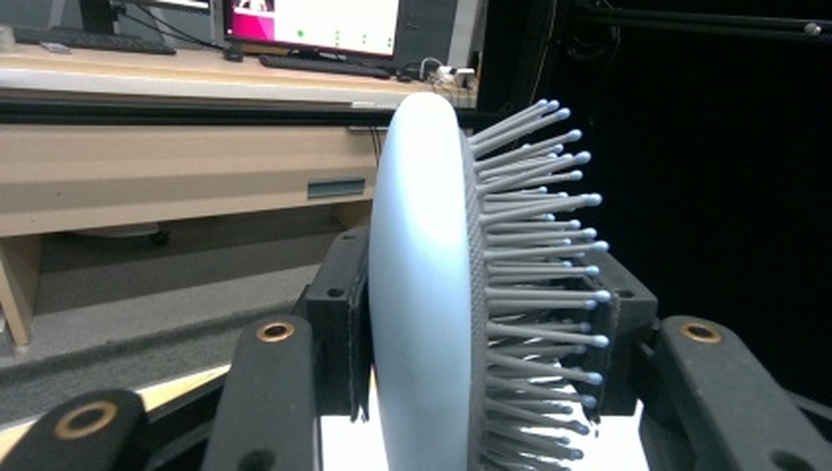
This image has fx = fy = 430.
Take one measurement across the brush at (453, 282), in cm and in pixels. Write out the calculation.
Real size ≈ 4.4 cm
Edge pixels: (369, 282), (587, 282)
Size in pixels = 587 - 369 = 218 px
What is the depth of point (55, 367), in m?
1.12
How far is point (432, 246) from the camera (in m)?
0.07
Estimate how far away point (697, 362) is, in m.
0.06
